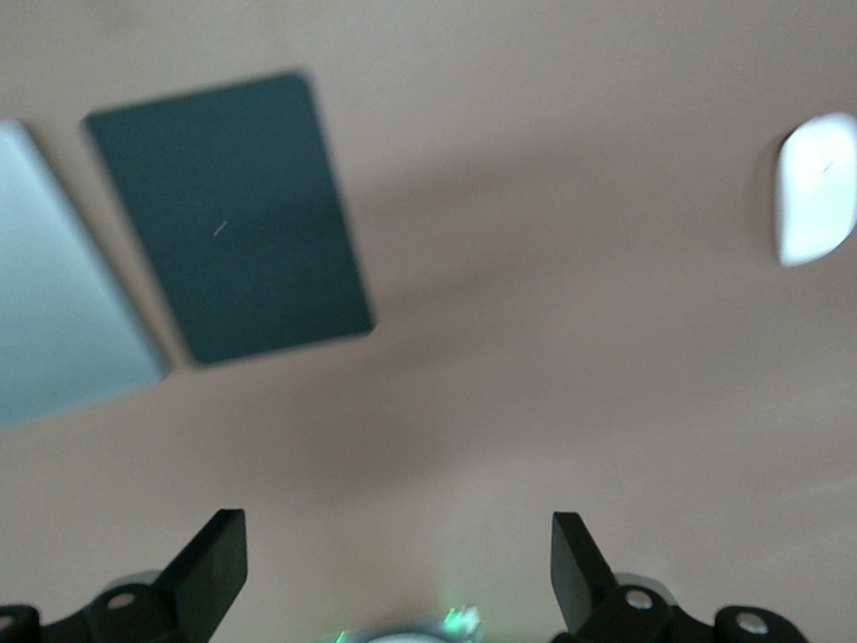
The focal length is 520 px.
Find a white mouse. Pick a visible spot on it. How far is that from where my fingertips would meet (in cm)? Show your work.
Where the fingertips would meet: pixel (400, 523), depth ≈ 16.4 cm
White mouse: pixel (817, 173), depth ≈ 41.0 cm
Forward = object depth - fingertip depth = 41.0 - 16.4 = 24.6 cm
Right of the fingertips ≈ 31.7 cm
Down from the fingertips ≈ -18.5 cm
Total distance = √(forward² + right² + down²) = √(24.6² + 31.7² + (-18.5)²) = 44.2 cm
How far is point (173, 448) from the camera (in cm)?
48.0
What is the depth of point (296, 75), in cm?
35.8
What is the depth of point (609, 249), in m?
0.433
